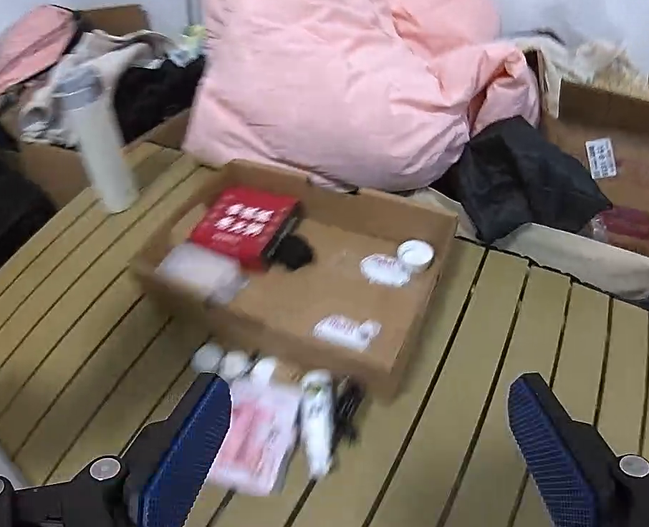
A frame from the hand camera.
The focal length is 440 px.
Input: camera to the point at [597, 78] distance pls
(Unit: mm) Tell me briefly.
Output: Estimated at 629 millimetres.
Input: Locate the slatted table and estimate the distance from the camera (mm). Answer 'skip' if you can't see it.
Output: [485, 395], 397 millimetres
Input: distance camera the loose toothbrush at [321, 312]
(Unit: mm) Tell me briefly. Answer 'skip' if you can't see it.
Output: skip
Input: Locate the pink packet and estimate the distance from the camera (mm). Answer 'skip' if you can't see it.
Output: [256, 437], 370 millimetres
Input: Find the depth of the pink duvet at [349, 61]. (Unit: mm) Tell me briefly. Answer 'skip' if you can't see it.
Output: I'd say 514 millimetres.
Input: From this vantage point, how far off is the white bottle at [99, 140]? (Unit: mm) Tell me briefly. Answer 'skip' if you can't see it.
Output: 546 millimetres.
Input: Give the depth of the point at [397, 250] relative to the camera. (Unit: mm) Tell me briefly.
Output: 529 millimetres.
